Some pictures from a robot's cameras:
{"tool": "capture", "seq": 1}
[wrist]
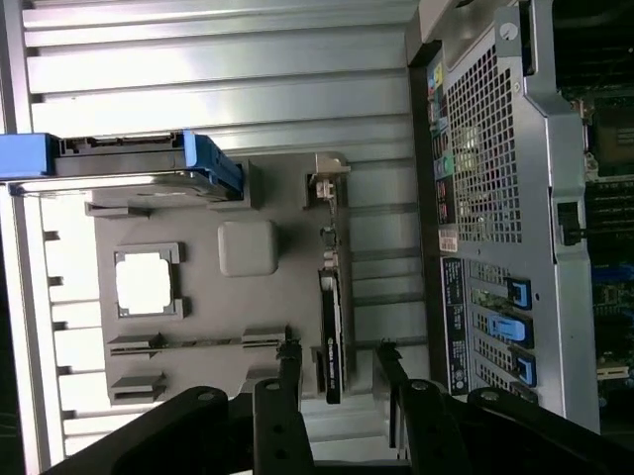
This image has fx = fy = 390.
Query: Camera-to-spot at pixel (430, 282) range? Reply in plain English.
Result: The spot at pixel (430, 282) sits 33.1 cm from the camera.
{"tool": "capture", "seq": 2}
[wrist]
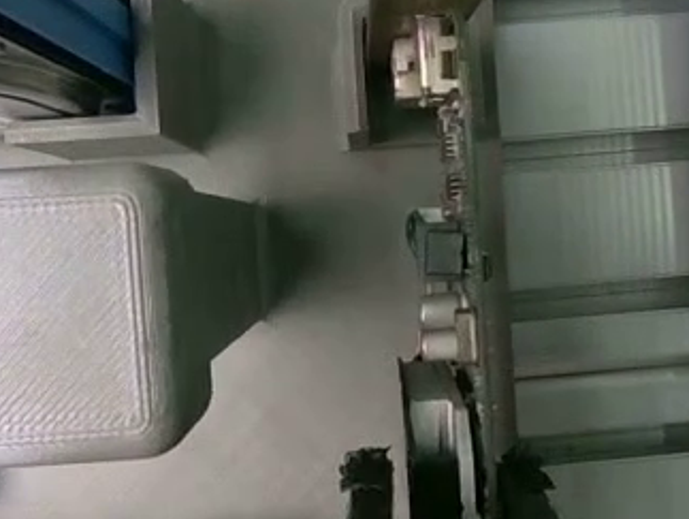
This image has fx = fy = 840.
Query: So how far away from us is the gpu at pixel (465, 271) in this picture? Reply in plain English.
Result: The distance from the camera to the gpu at pixel (465, 271) is 15.5 cm.
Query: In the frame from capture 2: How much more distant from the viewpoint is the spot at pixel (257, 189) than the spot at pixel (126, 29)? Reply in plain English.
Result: Depth-wise, the spot at pixel (257, 189) exceeds the spot at pixel (126, 29) by 4.2 cm.
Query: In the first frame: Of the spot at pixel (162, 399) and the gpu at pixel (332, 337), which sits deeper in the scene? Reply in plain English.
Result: Of the two, the spot at pixel (162, 399) and the gpu at pixel (332, 337), the farther is the spot at pixel (162, 399).
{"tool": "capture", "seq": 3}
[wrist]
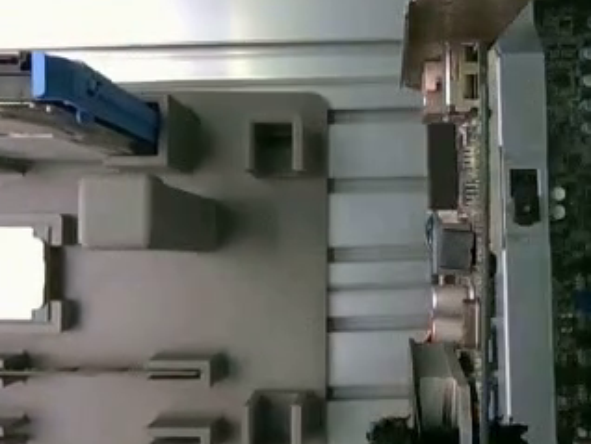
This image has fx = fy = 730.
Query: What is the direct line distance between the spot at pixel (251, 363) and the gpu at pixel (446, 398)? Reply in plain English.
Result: Measured in 3D, the distance from the spot at pixel (251, 363) to the gpu at pixel (446, 398) is 28.5 cm.
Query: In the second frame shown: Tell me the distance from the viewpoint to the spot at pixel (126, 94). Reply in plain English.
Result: The distance from the camera to the spot at pixel (126, 94) is 18.4 cm.
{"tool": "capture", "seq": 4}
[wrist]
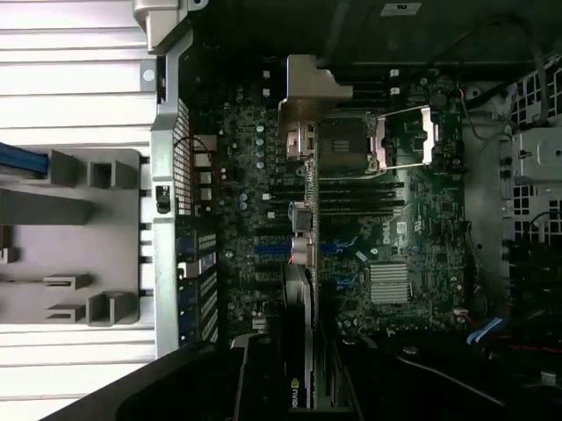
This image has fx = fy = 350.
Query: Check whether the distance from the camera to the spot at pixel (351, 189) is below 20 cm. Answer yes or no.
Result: no
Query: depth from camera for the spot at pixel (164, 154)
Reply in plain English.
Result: The spot at pixel (164, 154) sits 24.6 cm from the camera.
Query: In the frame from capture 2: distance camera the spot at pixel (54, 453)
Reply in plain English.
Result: The range from the camera to the spot at pixel (54, 453) is 8.1 cm.
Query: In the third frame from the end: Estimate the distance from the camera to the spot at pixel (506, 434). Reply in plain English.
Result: The spot at pixel (506, 434) has a depth from the camera of 22.4 cm.
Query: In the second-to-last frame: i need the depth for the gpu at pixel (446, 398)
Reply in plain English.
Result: The scene depth at the gpu at pixel (446, 398) is 14.6 cm.
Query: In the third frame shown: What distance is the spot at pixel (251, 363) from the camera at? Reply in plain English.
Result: The distance from the camera to the spot at pixel (251, 363) is 42.2 cm.
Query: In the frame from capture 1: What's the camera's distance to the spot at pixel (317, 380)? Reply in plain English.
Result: The estimated depth of the spot at pixel (317, 380) from the camera is 30.3 cm.
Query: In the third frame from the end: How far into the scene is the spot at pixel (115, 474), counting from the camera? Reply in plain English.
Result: By my estimate, the spot at pixel (115, 474) is 22.5 cm from the camera.
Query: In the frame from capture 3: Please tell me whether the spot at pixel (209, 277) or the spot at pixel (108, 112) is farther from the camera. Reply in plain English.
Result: Out of the spot at pixel (209, 277) and the spot at pixel (108, 112), the one further from the camera is the spot at pixel (209, 277).
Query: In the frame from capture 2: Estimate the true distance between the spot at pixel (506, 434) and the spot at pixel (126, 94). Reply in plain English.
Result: The 3D distance between the spot at pixel (506, 434) and the spot at pixel (126, 94) comes to 12.9 cm.
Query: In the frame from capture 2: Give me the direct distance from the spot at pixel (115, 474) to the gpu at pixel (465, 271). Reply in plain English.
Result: The spot at pixel (115, 474) and the gpu at pixel (465, 271) sit about 12.0 cm from each other.
